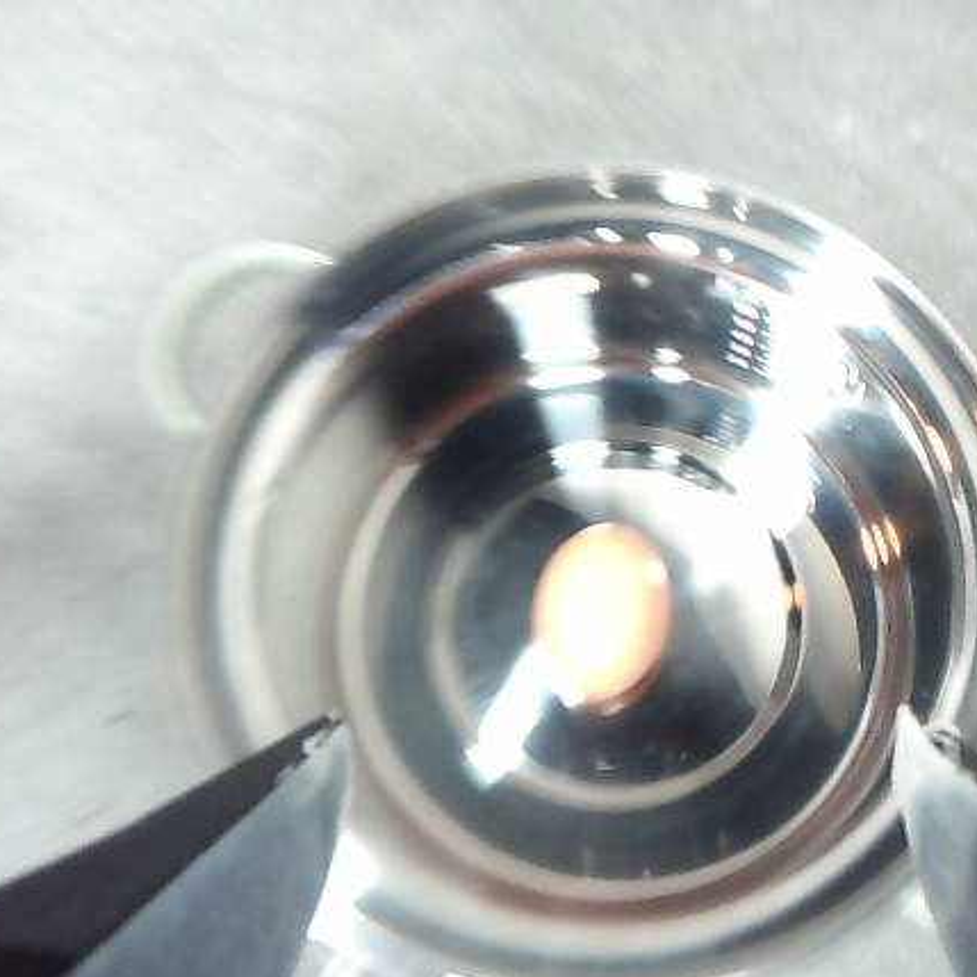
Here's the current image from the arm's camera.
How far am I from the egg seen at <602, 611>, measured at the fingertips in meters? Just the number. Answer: 0.224
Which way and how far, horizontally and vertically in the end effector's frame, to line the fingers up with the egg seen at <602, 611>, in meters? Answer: left: 0.013; down: 0.079
